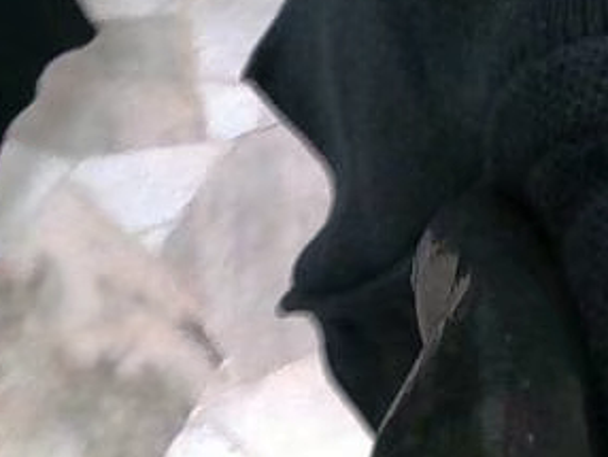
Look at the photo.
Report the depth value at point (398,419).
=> 6.3 cm
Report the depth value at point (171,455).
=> 84.0 cm
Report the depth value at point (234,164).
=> 104.2 cm
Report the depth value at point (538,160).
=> 7.0 cm
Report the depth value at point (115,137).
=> 110.3 cm
